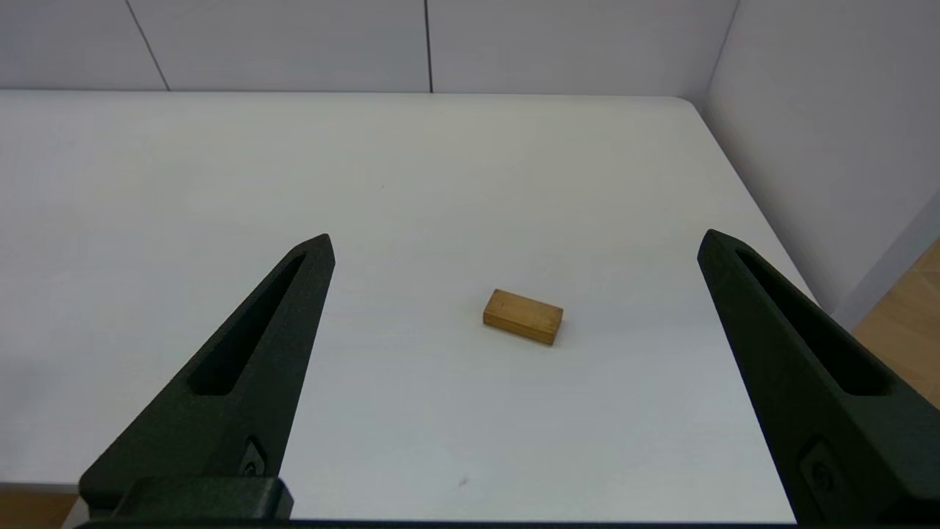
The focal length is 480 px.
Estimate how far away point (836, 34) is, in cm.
39.7
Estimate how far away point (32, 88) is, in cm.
67.6
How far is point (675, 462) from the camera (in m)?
0.302
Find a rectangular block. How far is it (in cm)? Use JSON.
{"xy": [517, 314], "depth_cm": 35.6}
